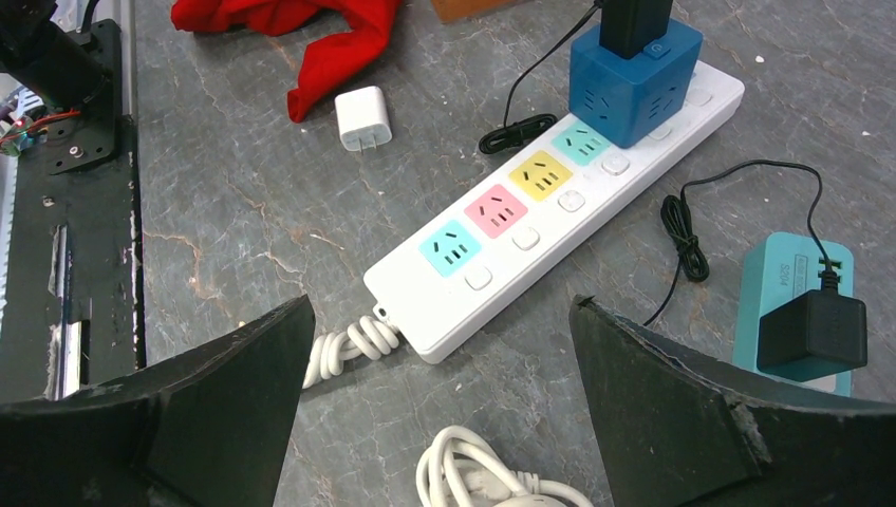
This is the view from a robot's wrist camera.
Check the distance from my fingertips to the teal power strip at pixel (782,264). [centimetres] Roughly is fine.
About 25 centimetres.
